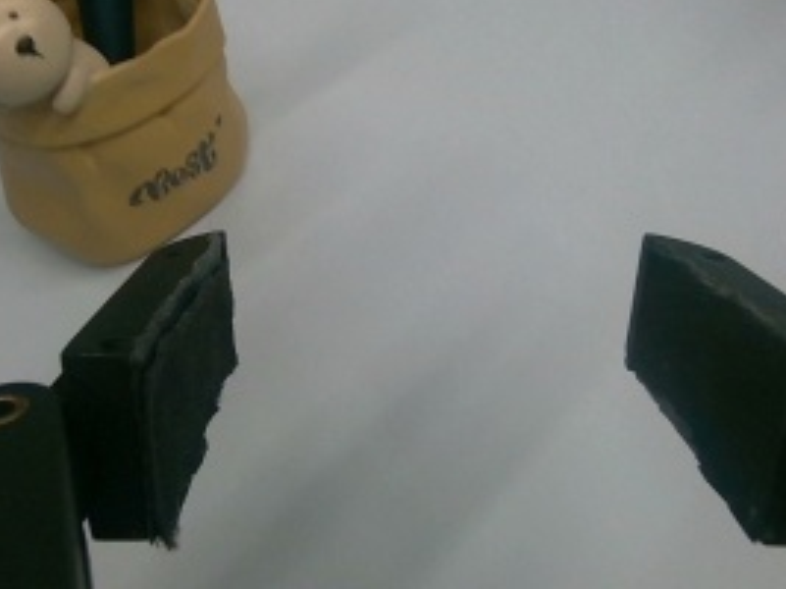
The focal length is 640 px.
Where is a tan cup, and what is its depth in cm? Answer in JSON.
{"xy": [119, 169], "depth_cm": 18.8}
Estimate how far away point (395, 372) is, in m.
0.209
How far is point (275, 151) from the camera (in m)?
0.258
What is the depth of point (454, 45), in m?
0.297
